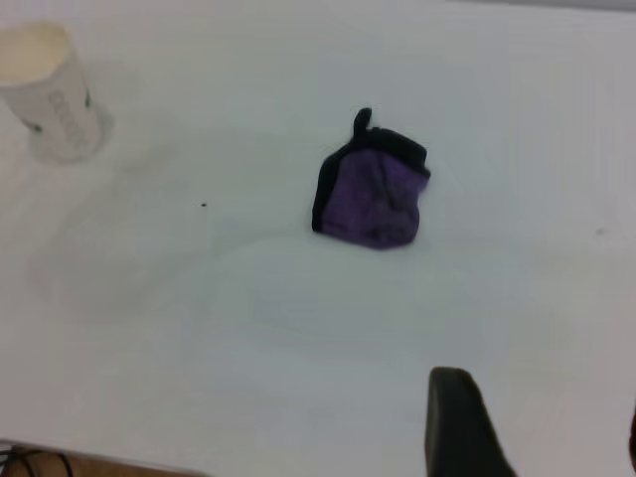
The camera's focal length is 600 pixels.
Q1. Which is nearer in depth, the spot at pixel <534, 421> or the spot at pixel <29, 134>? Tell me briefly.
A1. The spot at pixel <534, 421>, it seems.

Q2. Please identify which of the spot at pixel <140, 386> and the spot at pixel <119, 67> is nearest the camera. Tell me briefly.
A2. The spot at pixel <140, 386>, by the look of it.

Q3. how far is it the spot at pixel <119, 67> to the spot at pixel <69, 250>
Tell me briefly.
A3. About 0.241 meters.

